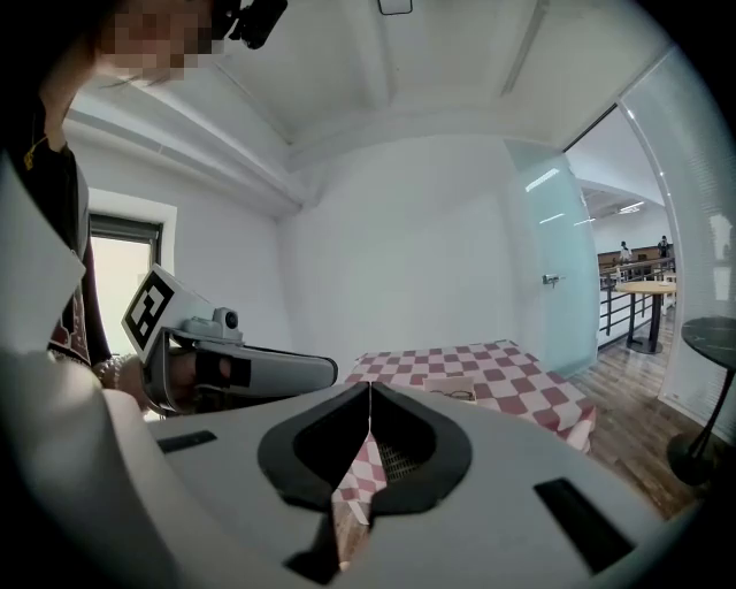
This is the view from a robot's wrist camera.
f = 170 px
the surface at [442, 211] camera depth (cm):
133
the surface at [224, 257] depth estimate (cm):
109
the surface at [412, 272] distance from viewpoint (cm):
141
